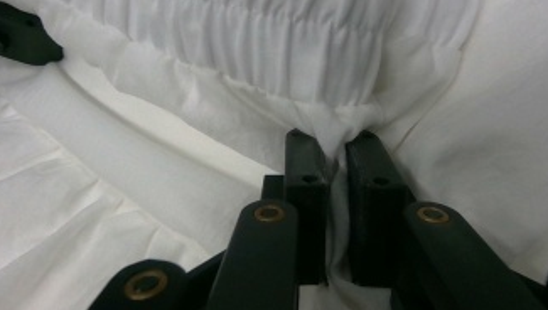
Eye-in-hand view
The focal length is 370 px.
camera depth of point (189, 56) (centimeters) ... 11.6
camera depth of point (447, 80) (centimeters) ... 10.5
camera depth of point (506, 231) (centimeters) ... 9.2
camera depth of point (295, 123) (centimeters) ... 10.5
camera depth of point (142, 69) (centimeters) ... 12.9
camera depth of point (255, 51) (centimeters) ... 9.9
